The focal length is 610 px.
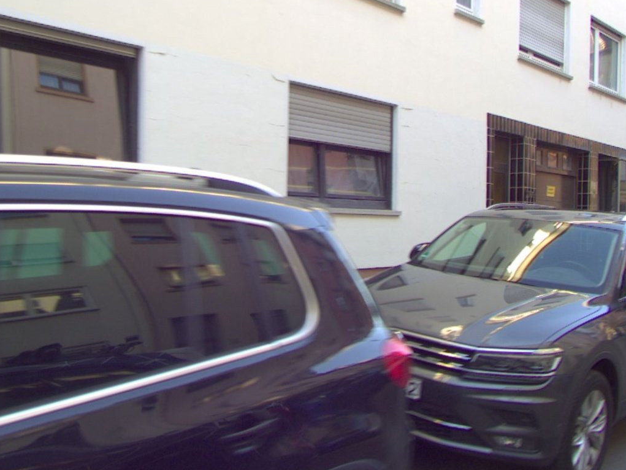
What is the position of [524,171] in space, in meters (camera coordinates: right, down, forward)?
(3.73, -1.09, 11.28)

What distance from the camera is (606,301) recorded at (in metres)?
4.10

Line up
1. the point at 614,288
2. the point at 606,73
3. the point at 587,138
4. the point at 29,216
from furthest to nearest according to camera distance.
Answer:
the point at 606,73 → the point at 587,138 → the point at 614,288 → the point at 29,216

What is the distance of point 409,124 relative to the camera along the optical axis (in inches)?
343

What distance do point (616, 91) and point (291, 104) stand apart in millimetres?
9750

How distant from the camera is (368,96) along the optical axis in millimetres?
8059

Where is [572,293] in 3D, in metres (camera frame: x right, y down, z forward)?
(1.63, 0.36, 4.07)

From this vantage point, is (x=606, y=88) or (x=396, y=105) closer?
(x=396, y=105)

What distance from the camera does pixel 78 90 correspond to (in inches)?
351

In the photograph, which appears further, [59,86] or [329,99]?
[59,86]

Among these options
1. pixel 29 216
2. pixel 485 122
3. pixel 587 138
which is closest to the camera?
pixel 29 216

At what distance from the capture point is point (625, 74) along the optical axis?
14.8 m

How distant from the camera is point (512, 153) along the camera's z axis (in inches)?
448

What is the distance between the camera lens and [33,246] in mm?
1396

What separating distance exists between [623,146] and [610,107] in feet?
3.70

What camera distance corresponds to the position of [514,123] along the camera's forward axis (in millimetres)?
10858

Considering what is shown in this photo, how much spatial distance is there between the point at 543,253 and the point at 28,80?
7069 millimetres

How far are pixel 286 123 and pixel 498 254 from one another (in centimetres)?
269

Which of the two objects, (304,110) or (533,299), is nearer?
(533,299)

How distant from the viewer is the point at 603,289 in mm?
4233

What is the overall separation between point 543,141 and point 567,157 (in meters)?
1.22

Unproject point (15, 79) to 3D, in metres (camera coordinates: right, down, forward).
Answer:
(-4.23, -2.13, 8.24)

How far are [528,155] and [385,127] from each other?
3950 millimetres
